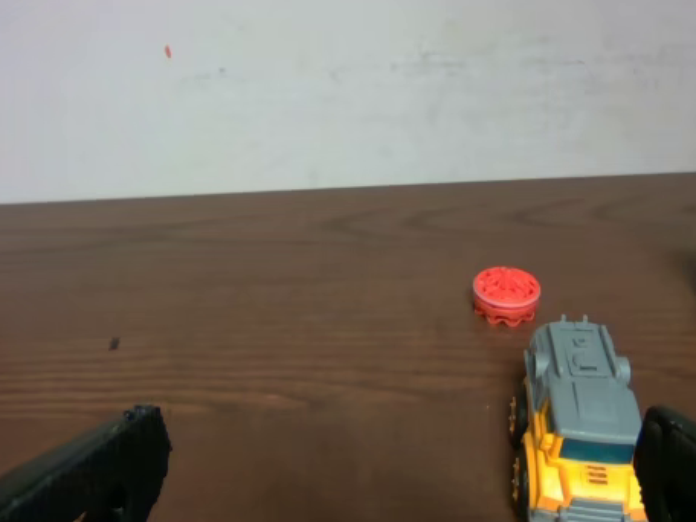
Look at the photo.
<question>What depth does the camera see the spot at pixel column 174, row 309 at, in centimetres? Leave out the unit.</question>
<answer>43.0</answer>
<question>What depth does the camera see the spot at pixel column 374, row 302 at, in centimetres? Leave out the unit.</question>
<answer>41.4</answer>
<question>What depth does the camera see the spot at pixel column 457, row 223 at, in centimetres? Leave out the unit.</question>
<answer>51.7</answer>
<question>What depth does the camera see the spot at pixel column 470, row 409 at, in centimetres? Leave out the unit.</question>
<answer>30.9</answer>
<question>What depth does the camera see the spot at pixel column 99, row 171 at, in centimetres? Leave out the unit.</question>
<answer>62.2</answer>
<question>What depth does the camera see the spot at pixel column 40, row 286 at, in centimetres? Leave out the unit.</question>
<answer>47.9</answer>
